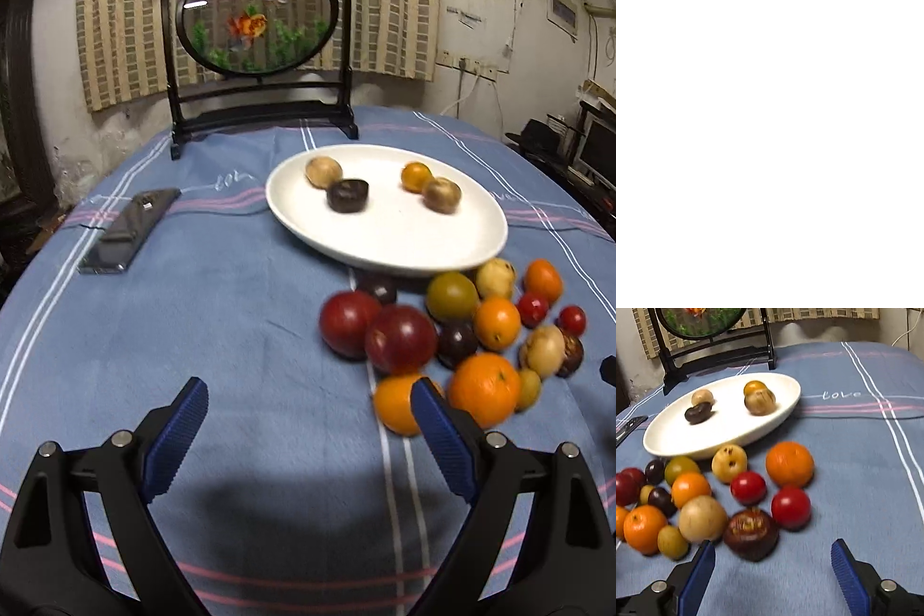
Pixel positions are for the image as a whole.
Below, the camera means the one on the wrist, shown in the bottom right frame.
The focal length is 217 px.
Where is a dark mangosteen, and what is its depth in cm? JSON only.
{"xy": [750, 535], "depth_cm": 15.0}
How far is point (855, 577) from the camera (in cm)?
8.1
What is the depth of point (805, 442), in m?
0.245
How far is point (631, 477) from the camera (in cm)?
20.0
